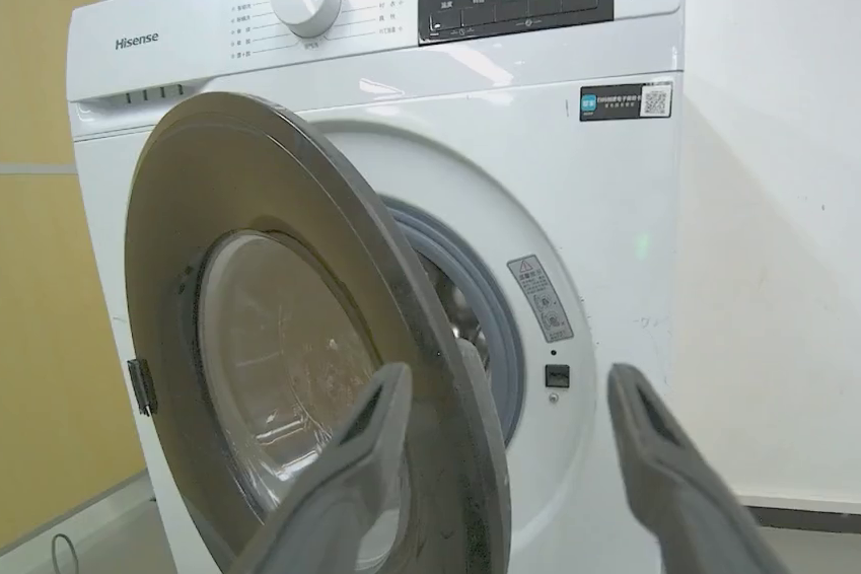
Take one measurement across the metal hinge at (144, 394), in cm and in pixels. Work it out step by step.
Real span ~ 6.2 cm
Edge pixels: (136, 359), (150, 415)
Apparent span = sqrt((150 - 136)**2 + (415 - 359)**2) = 58 px
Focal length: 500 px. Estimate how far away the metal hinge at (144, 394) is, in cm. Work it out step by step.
Depth = focal length * real span / apparent span = 500 * 6.2 / 58 = 53.4 cm
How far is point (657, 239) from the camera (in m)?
0.383
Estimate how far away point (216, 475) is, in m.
0.532
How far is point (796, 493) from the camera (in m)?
0.916
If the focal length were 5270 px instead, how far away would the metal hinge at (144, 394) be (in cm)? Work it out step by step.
Depth = focal length * real span / apparent span = 5270 * 6.2 / 58 = 563.3 cm
